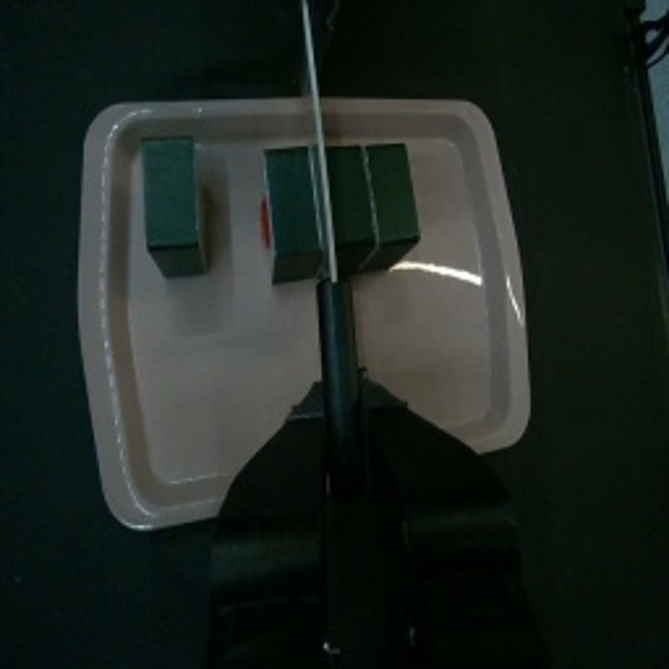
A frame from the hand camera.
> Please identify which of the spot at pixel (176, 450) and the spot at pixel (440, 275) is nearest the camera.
spot at pixel (176, 450)
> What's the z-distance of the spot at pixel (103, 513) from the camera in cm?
15.5
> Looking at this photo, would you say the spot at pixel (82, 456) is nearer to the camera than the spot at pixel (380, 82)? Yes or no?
Yes.
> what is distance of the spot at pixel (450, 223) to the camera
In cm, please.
19.9
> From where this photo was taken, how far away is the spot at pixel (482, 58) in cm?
21.5
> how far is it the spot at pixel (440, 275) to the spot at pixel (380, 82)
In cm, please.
7.7
